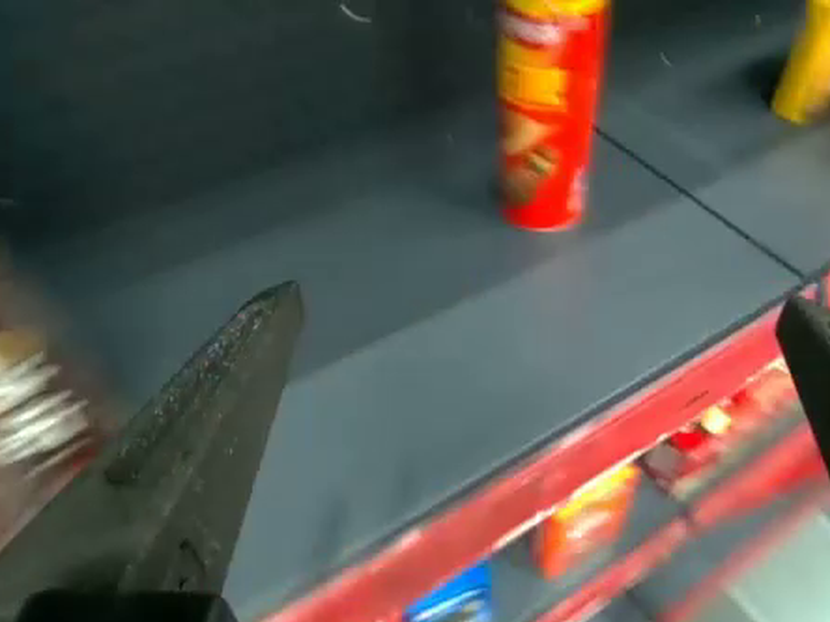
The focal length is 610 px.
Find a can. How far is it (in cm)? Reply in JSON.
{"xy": [552, 28], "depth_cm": 36.8}
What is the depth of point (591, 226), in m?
0.493
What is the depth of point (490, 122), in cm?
54.9
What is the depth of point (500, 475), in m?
0.360
